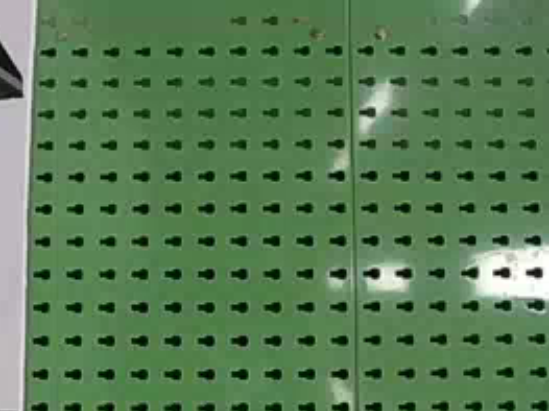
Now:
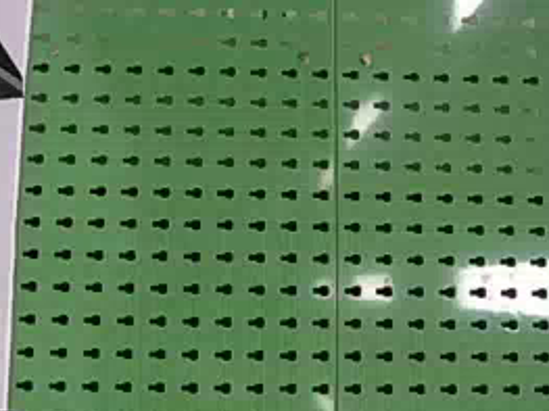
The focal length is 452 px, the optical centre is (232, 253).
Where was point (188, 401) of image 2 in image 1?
[205, 388]
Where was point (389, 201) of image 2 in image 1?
[407, 180]
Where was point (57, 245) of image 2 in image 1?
[69, 232]
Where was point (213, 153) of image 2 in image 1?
[226, 135]
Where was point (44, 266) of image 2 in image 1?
[57, 253]
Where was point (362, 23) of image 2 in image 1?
out of view
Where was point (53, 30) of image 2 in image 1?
[61, 14]
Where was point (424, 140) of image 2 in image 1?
[443, 116]
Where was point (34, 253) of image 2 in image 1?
[46, 241]
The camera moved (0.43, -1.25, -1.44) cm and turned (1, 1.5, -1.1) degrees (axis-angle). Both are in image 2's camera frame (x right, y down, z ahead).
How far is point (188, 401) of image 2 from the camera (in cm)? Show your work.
In image 1: (205, 388)
Lens distortion: small
Without the rotation = (205, 388) rotated by (-1, -1.5, 1.1) degrees = (190, 396)
Disparity in y = 396 − 401 = -5 px, too small to triangulate
Estimated depth ≈ 67.7 cm
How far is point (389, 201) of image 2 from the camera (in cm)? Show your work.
In image 1: (407, 180)
Lens distortion: small
Without the rotation = (407, 180) rotated by (-1, -1.5, 1.1) degrees = (394, 192)
Disparity in y = 192 − 201 = -9 px, too small to triangulate
Estimated depth ≈ 71.6 cm
